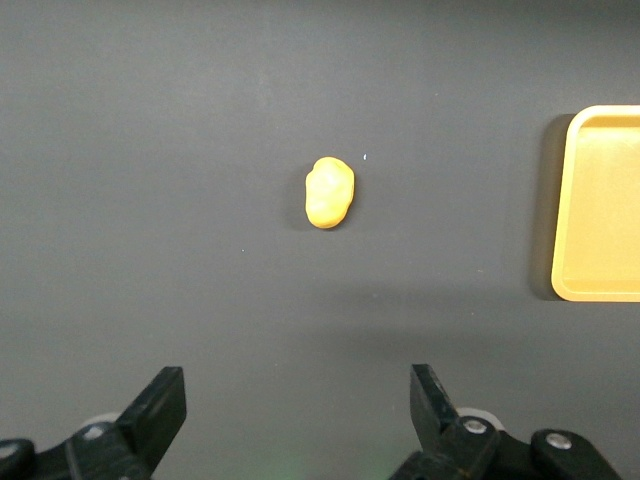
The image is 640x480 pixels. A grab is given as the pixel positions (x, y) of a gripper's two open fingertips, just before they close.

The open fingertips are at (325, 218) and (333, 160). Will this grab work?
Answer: No

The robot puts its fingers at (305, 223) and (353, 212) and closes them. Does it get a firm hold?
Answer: Yes

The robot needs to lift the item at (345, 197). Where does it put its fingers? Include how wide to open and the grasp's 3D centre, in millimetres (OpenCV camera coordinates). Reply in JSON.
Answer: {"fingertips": [[299, 192], [359, 193]], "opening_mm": 81, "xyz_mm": [8, -69, 519]}

